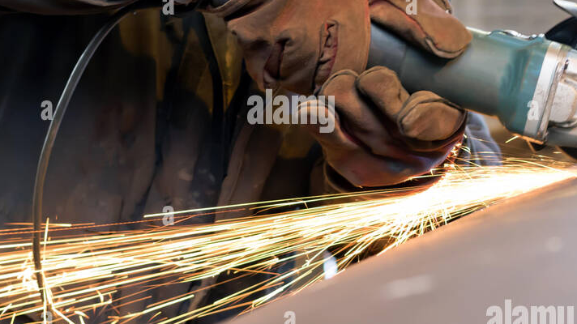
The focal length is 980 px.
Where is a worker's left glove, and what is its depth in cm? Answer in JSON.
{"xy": [381, 127], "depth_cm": 82.6}
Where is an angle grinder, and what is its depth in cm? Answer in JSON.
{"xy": [574, 58], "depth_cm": 78.4}
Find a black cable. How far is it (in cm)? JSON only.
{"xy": [47, 162], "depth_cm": 82.5}
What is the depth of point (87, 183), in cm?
92.7
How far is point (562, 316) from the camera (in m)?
0.582
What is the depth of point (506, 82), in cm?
79.2
